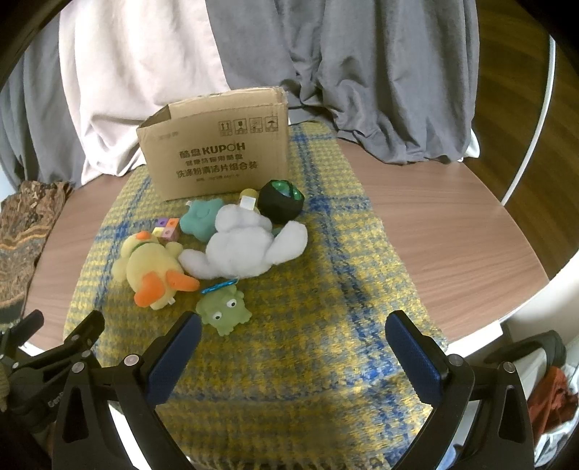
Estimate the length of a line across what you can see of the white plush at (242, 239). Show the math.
Physical size ~ 8.0 cm
Edges: (242, 208), (243, 278)
Size in pixels = sqrt((243 - 242)**2 + (278 - 208)**2) = 70 px
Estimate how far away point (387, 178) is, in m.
0.413
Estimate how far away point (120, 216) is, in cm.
34.4
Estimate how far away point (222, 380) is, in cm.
18.8
